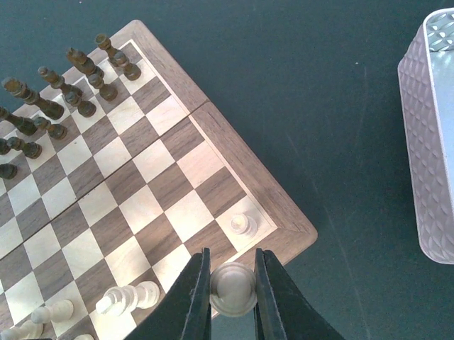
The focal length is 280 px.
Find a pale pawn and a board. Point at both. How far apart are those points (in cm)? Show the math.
Pale pawn: pixel (120, 300), depth ~ 16.1 cm
Board: pixel (147, 180), depth ~ 23.3 cm
Gap in the image plane ~ 6.8 cm
Depth gap = 23.3 - 16.1 = 7.2 cm
Total distance = sqrt(gap in the image plane**2 + depth gap**2) = sqrt(6.8**2 + 7.2**2) = 9.9 cm
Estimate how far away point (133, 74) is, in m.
0.265
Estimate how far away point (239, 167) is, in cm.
21.8
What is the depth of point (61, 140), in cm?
26.9
